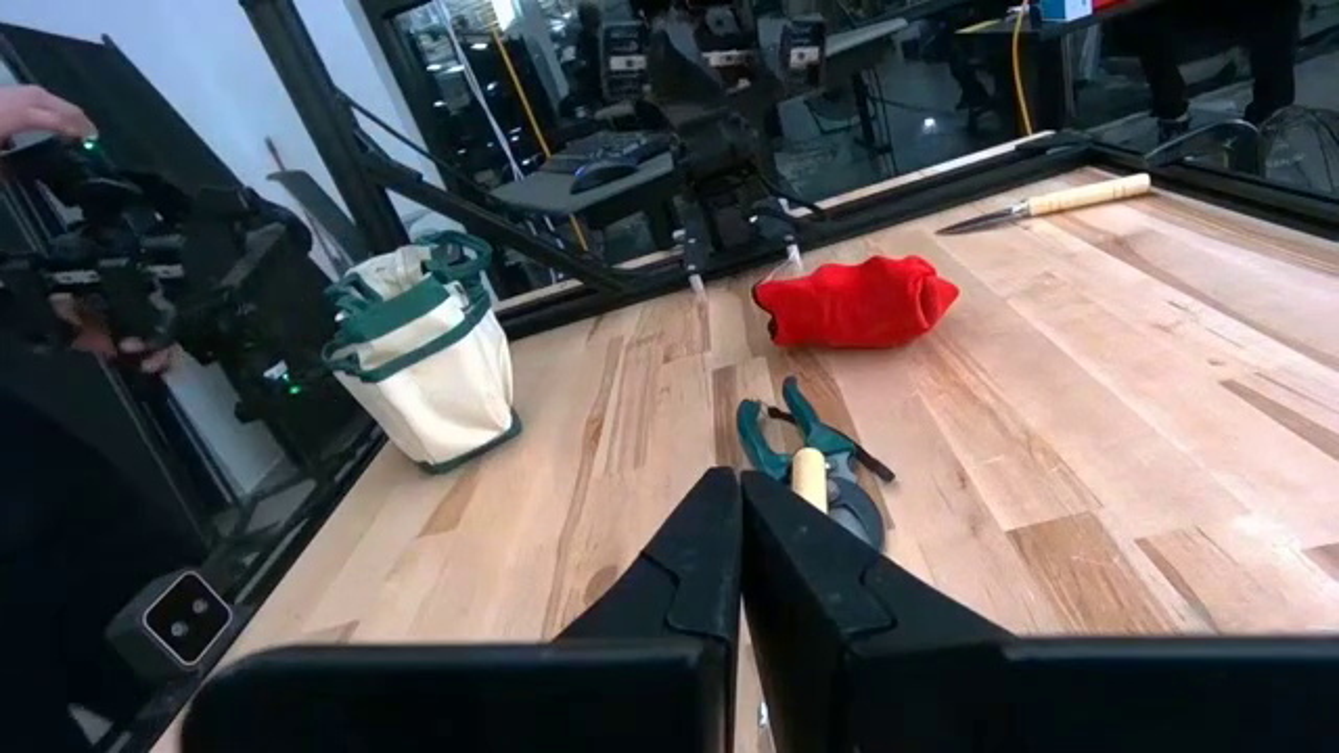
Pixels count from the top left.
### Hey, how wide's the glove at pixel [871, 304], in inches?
approx. 2.2 inches

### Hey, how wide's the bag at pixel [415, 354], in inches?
approx. 4.9 inches

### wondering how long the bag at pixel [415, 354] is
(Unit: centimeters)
approx. 17.7 centimeters

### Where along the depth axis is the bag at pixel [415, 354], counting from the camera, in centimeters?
approx. 48.3 centimeters

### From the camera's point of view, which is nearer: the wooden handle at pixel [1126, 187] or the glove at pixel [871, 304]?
the glove

